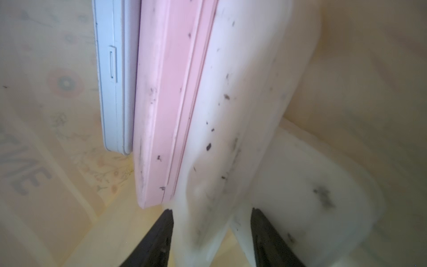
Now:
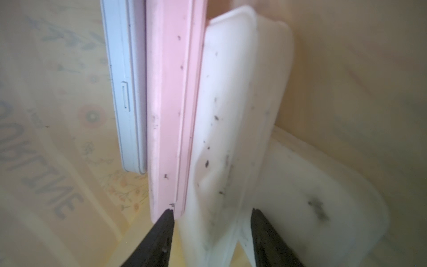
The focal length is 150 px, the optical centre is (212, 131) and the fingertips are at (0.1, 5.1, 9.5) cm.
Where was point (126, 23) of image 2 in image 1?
out of view
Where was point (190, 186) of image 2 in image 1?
[183, 169]
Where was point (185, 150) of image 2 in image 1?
[182, 130]
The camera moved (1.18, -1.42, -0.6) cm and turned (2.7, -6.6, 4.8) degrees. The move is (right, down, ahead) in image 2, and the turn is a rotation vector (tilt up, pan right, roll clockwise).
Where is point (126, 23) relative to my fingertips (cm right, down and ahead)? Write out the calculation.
In image 1: out of view, so can't triangulate
Depth by eye ~ 10.1 cm
Right of the camera ~ -5.8 cm
Down from the camera ~ -6.9 cm
Offset = (right, down, depth) - fingertips = (-5.8, -6.9, 10.1) - (0.1, 5.1, 9.5) = (-5.9, -12.0, 0.6) cm
Is that point where the fingertips would close? no
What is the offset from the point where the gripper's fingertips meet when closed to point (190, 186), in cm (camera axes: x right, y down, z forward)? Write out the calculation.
In image 1: (183, 169)
Lens distortion: small, but non-square pixels can throw off triangulation
Depth by eye ~ 11.9 cm
Right of the camera ~ -1.7 cm
Down from the camera ~ 4.0 cm
Offset = (right, down, depth) - fingertips = (-1.7, 4.0, 11.9) - (0.1, 5.1, 9.5) = (-1.8, -1.1, 2.4) cm
Is that point where the fingertips would close? no
